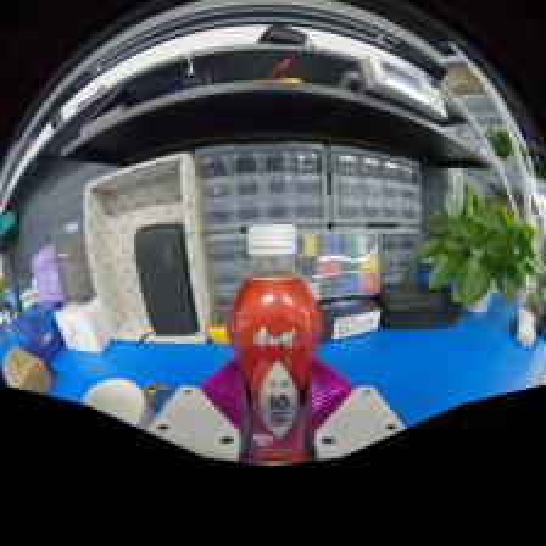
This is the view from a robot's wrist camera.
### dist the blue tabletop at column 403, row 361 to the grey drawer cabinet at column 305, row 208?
36.0 centimetres.

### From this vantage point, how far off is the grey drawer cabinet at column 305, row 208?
44.1 centimetres.

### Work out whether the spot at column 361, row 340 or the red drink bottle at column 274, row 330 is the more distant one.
The spot at column 361, row 340.

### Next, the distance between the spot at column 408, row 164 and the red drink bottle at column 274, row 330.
57.7 centimetres.

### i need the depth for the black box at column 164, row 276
34.6 centimetres.

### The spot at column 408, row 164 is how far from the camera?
42.6 centimetres.

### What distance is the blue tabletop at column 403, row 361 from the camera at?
28.6 centimetres.

